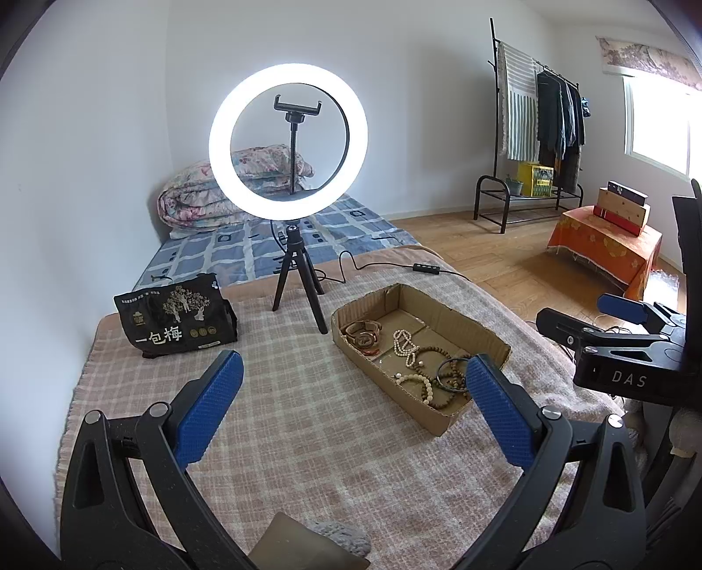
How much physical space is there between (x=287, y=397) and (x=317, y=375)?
6.3 cm

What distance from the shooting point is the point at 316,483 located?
0.254 meters

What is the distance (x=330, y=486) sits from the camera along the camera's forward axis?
0.824 ft

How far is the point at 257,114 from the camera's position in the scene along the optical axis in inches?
52.82

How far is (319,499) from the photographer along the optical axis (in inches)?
9.24

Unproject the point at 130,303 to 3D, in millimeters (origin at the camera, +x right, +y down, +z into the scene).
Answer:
(-418, 52, 383)

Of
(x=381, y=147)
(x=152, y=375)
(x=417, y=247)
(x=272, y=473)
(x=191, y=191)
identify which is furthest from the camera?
(x=381, y=147)

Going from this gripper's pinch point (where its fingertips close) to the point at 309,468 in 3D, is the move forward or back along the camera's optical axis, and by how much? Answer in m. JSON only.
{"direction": "forward", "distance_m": 0.142}

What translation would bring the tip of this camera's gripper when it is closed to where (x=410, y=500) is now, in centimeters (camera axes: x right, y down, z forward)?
(6.8, 22.5, 9.7)

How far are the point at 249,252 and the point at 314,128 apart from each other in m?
1.080

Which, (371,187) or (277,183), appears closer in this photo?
(277,183)

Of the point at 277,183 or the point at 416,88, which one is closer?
the point at 277,183

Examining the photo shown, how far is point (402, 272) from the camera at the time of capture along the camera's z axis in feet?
2.223

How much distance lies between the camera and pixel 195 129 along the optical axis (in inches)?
48.62

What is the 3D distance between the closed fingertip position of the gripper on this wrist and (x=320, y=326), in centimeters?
38.8

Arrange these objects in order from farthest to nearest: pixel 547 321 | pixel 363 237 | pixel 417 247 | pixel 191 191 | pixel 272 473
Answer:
pixel 191 191
pixel 363 237
pixel 417 247
pixel 272 473
pixel 547 321

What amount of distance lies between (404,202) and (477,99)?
1.150m

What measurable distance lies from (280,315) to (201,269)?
0.416 metres

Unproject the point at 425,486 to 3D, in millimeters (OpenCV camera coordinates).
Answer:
(88, 250, 240)

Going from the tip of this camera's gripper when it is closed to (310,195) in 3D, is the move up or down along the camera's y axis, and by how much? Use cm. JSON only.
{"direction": "up", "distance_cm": 16.9}

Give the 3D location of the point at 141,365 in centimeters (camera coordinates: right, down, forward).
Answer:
(-42.6, 18.1, 40.2)

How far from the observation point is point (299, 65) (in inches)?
11.62

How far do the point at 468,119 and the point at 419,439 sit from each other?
229.7 centimetres

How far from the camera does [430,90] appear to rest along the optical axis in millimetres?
1597

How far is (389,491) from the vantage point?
0.792 ft

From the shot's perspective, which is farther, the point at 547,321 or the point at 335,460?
the point at 335,460

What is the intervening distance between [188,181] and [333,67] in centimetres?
114.8
